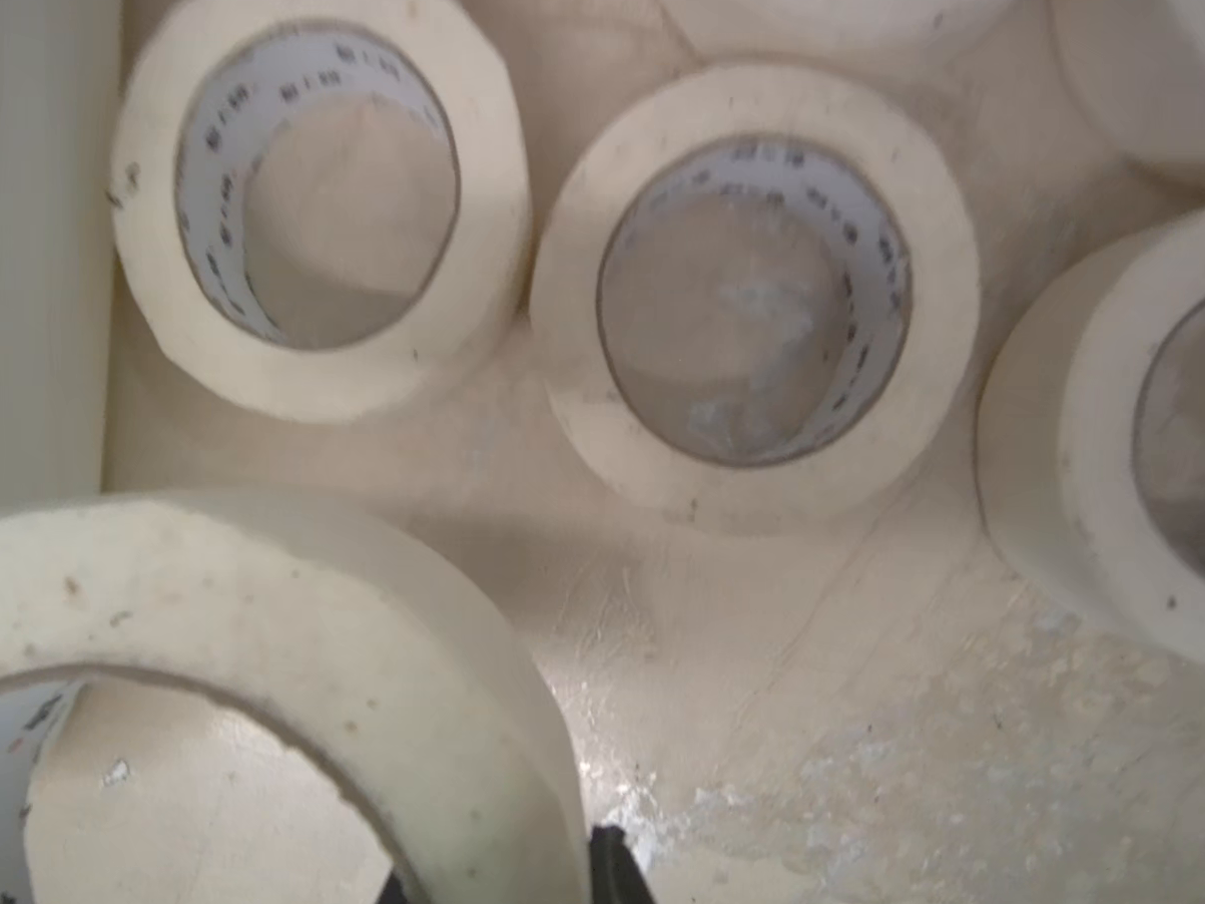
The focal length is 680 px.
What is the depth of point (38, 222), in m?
0.168
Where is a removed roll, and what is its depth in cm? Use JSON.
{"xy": [782, 140], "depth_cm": 17.6}
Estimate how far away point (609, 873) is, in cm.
8.5
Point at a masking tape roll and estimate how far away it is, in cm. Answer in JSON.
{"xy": [322, 23], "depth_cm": 18.2}
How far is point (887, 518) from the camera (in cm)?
21.5
